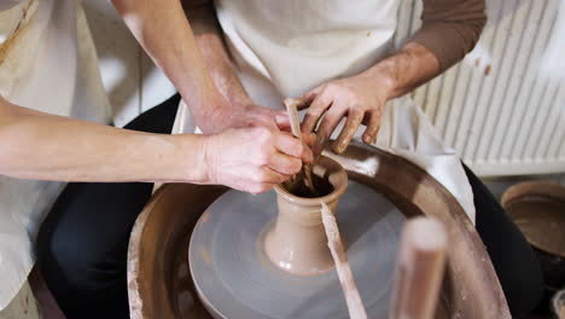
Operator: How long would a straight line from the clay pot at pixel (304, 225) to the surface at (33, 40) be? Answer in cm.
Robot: 40.8 centimeters
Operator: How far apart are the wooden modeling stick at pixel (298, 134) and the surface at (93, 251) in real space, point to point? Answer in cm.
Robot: 32.7 centimeters
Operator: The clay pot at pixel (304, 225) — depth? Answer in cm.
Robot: 82.1 centimeters
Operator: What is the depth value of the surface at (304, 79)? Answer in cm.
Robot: 105.7 centimeters
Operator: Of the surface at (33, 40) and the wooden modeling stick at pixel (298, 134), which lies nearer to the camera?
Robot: The wooden modeling stick at pixel (298, 134)
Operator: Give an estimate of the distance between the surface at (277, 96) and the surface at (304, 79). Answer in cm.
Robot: 5.0 centimeters
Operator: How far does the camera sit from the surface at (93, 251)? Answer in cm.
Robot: 96.7 centimeters
